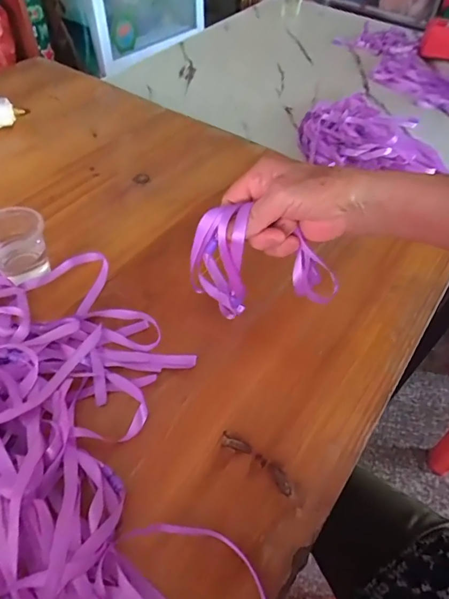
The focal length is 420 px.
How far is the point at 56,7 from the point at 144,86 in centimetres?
124.2

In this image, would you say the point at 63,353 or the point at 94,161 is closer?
the point at 63,353

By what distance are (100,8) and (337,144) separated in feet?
4.675

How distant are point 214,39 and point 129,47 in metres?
1.021

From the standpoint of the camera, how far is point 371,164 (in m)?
0.678

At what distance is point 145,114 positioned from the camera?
2.147 feet

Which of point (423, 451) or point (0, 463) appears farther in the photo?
point (423, 451)

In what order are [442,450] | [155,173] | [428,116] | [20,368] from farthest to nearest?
[442,450] → [428,116] → [155,173] → [20,368]

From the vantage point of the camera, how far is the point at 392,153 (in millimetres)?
676

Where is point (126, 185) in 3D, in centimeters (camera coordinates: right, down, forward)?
(-13.0, -15.2, 56.5)

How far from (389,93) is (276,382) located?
2.388ft

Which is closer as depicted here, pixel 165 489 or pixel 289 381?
pixel 165 489

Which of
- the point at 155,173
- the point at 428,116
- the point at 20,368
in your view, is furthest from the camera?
the point at 428,116

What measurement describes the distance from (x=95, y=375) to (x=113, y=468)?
0.081 m

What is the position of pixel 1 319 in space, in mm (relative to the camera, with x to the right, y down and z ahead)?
(-207, 19, 395)

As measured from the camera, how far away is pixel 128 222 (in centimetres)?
53.6

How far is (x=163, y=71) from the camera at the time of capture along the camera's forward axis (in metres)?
0.851

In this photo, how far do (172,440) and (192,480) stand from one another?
3.5 centimetres

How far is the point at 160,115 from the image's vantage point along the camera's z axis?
2.137 ft

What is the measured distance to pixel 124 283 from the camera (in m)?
0.454

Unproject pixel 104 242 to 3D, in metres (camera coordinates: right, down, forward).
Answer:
(-0.143, -0.068, 0.505)

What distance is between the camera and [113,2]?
1653mm

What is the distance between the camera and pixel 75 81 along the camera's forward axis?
2.388ft
